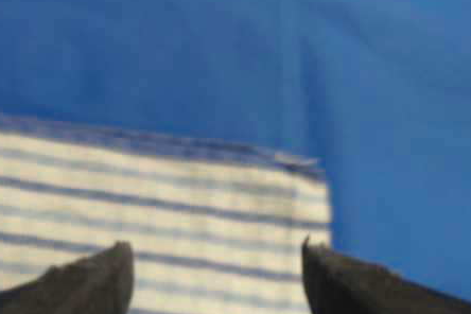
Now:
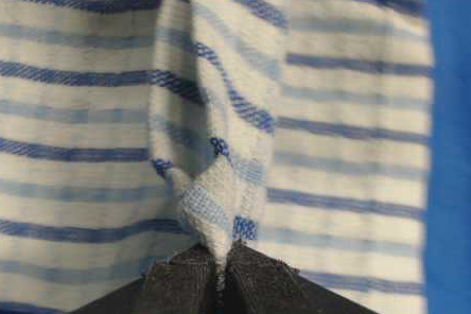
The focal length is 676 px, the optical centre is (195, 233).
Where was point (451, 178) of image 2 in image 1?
hidden
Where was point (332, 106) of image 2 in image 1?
[256, 255]
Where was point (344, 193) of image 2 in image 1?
out of view
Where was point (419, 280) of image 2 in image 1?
out of view
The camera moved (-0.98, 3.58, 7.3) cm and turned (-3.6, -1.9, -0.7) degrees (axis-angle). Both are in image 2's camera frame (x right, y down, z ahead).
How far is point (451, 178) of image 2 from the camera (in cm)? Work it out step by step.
In image 1: hidden, so can't triangulate
Depth ≈ 24.3 cm
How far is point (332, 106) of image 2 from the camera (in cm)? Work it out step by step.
In image 1: (256, 255)
Lens distortion: small
Without the rotation = (256, 255) rotated by (3.6, 1.9, 0.7) degrees = (279, 213)
Shift in y = 213 - 106 = 107 px
Pixels from centre = 213 - 233 = -20 px
Depth = (focal length * move down - pixels from centre * move ahead) / shift = (676 * 3.58 - (-20) * 7.3) / 107 = (2420.08 - (-146)) / 107 = 2566.08 / 107 = 24.0 cm
